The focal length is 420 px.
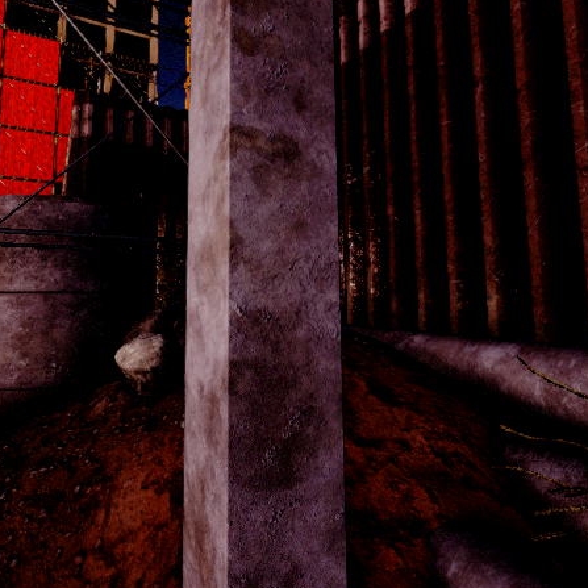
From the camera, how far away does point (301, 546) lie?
2.00 metres

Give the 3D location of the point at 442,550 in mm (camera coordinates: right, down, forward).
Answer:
(867, 1498, 2745)

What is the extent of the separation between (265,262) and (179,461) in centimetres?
276

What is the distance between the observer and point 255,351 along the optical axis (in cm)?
188

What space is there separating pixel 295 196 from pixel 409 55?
4.95 m

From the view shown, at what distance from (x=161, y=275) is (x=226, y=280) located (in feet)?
29.4

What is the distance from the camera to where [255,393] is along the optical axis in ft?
6.18

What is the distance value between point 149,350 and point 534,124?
489 centimetres

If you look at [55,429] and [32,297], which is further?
[32,297]

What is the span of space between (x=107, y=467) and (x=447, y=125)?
214 inches

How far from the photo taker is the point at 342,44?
695cm

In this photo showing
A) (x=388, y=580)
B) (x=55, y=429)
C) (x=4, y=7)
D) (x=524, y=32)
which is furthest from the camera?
(x=4, y=7)

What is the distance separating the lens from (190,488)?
2.24 m

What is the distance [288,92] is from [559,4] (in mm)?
3873

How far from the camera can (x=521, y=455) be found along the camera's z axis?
11.0 feet

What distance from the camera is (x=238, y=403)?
6.04 ft

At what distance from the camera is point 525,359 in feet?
12.7

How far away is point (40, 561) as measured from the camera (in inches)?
140

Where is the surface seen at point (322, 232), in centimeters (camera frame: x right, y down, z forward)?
(14, -31, 207)

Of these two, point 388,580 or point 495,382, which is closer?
point 388,580

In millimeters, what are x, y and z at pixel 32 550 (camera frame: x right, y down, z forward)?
(-2179, 2102, 3615)

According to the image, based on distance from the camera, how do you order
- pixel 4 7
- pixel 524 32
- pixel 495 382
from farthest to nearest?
1. pixel 4 7
2. pixel 524 32
3. pixel 495 382

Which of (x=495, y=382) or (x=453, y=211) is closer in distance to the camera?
(x=495, y=382)
